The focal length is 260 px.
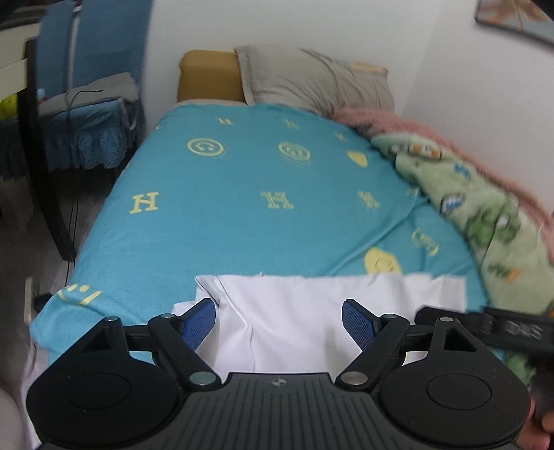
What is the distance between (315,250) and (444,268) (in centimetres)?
25.7

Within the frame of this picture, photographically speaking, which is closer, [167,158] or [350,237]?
[350,237]

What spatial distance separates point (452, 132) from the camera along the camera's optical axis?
86.0 centimetres

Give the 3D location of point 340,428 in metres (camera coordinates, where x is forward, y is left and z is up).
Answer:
(0.042, -0.013, -0.039)

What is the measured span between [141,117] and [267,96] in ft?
2.25

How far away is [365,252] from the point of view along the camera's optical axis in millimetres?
367

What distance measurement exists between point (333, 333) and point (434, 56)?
139.9 cm

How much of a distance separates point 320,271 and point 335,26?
117.6 centimetres

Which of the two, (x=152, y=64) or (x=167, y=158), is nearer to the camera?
(x=167, y=158)

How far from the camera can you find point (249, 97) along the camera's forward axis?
2.761 ft

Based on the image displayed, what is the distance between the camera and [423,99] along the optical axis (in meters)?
1.01

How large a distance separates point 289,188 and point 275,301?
0.26 m

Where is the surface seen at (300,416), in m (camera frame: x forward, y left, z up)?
(0.047, -0.004, -0.038)

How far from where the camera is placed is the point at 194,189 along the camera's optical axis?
0.39 metres

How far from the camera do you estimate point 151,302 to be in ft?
0.75

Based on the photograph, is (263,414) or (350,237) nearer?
(263,414)

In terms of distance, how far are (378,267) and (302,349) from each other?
195mm

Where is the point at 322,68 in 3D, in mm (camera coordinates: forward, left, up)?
(849, -168, 682)

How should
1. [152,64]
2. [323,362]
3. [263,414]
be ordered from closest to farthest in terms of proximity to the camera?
[263,414]
[323,362]
[152,64]

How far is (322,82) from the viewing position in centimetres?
85.6

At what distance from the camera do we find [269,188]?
17.01 inches

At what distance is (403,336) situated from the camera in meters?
0.08

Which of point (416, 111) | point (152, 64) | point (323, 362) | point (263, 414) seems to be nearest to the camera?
point (263, 414)
